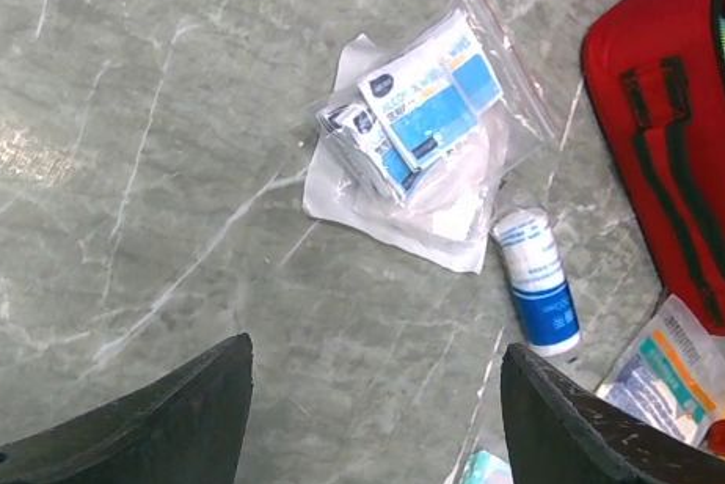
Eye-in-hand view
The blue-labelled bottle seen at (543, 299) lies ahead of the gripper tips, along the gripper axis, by 12.9 cm.
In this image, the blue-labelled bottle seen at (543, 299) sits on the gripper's right.
